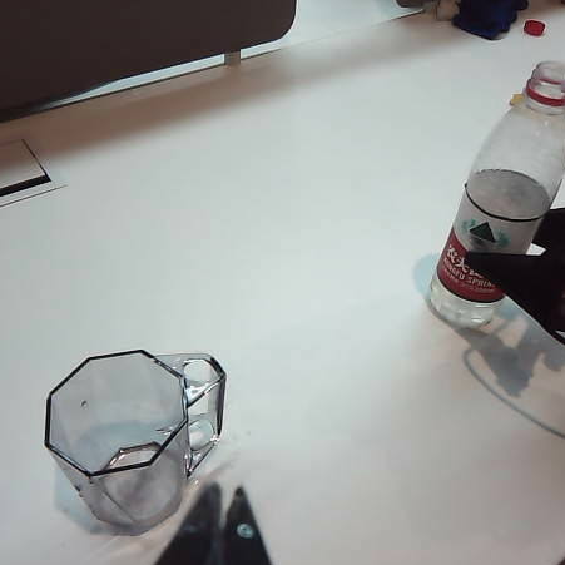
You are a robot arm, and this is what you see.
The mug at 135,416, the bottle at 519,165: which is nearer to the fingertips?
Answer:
mug
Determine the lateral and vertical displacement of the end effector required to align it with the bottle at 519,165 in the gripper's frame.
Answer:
17.1 cm right, 4.3 cm down
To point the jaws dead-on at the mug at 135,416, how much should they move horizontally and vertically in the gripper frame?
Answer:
9.3 cm left, 19.4 cm down
